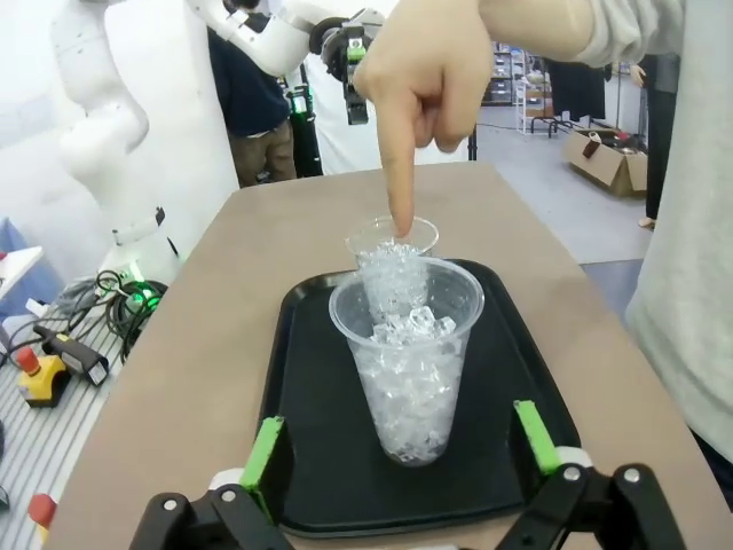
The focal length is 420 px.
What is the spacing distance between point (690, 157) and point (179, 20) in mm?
1873

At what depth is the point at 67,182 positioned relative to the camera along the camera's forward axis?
1.749 metres

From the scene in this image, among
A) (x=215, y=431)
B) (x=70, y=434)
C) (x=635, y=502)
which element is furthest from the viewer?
(x=70, y=434)

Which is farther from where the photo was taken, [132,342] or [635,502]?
[132,342]

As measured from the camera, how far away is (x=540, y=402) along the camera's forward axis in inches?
12.61

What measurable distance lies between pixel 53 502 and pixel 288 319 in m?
0.339

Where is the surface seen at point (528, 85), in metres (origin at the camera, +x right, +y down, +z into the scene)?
(1.950, -2.328, 4.136)

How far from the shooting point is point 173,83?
1560 millimetres

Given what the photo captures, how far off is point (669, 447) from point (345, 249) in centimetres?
47.7

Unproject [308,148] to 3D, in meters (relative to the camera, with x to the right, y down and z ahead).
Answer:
(-0.318, -0.891, 2.548)

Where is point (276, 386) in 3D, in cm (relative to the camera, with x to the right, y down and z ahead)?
(-7.7, 9.2, 37.8)

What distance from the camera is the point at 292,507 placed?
0.905ft

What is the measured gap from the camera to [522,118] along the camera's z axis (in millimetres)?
4253

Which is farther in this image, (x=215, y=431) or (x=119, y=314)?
(x=119, y=314)

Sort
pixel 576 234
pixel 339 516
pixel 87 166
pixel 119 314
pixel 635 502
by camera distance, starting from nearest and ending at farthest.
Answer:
pixel 635 502 → pixel 339 516 → pixel 87 166 → pixel 119 314 → pixel 576 234

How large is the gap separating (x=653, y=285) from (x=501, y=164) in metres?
3.382

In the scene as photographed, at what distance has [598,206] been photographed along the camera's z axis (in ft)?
8.527

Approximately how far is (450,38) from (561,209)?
9.234ft

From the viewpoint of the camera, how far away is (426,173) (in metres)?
0.832

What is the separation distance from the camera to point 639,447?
26.0 centimetres

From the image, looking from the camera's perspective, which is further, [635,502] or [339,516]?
[339,516]

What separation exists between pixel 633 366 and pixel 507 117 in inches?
206.93

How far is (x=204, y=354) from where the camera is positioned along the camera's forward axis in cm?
44.0
